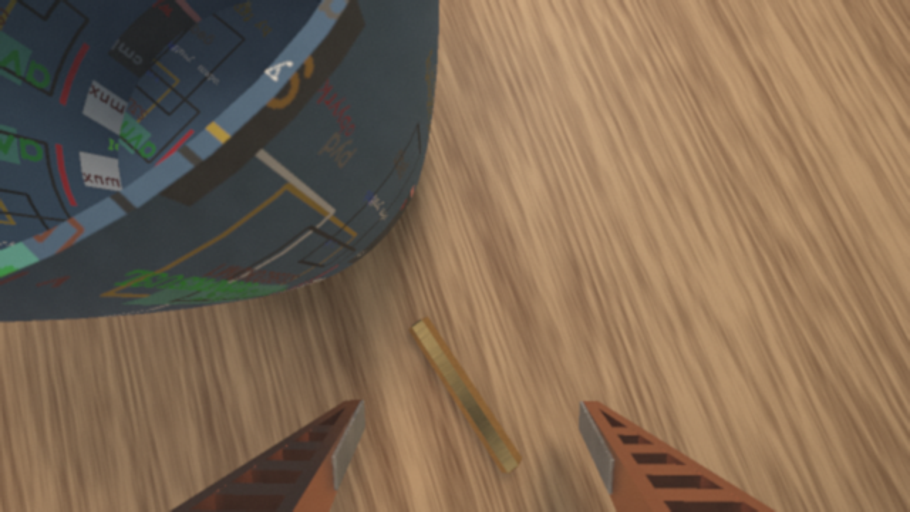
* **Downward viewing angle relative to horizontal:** 80°
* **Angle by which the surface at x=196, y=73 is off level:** 0°
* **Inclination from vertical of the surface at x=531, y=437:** 90°
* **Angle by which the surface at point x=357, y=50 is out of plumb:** 1°
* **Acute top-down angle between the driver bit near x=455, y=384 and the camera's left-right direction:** 55°
